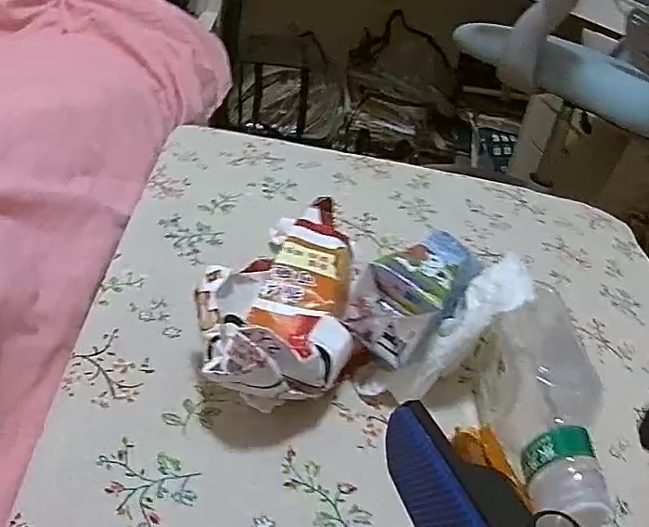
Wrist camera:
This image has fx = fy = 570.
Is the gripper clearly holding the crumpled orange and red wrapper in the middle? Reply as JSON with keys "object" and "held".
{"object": "crumpled orange and red wrapper", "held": false}
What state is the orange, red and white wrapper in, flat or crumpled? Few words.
crumpled up
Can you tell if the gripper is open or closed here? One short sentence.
I can't tell for sure, since only a blue and black part shows at the bottom edge.
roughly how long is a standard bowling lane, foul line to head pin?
60 feet (about 18.3 m)
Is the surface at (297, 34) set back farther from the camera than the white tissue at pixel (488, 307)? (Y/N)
Y
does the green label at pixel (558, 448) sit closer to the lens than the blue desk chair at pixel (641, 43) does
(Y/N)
Y
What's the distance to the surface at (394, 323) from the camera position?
11 inches
